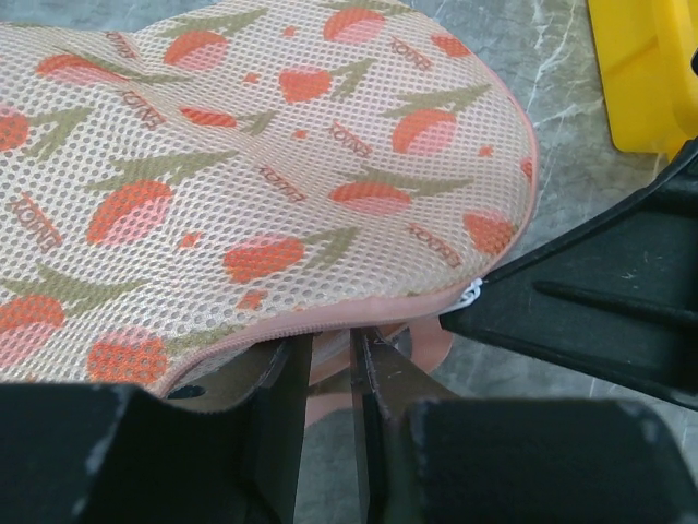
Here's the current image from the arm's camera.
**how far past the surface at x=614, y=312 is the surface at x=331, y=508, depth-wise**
0.069 metres

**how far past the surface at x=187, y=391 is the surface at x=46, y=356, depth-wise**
0.042 metres

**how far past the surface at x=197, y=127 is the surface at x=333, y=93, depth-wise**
0.022 metres

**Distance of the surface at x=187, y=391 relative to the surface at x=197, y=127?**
0.103 metres

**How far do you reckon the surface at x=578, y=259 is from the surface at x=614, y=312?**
0.020 metres

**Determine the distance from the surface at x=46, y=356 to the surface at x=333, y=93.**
0.133 metres

